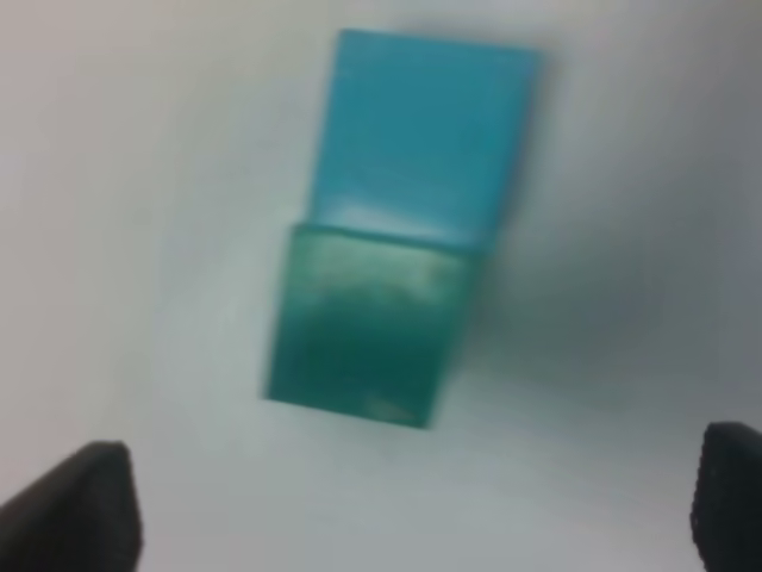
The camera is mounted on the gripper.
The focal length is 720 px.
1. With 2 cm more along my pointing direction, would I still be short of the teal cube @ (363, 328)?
Yes
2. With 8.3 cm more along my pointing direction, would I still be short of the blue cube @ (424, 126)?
No
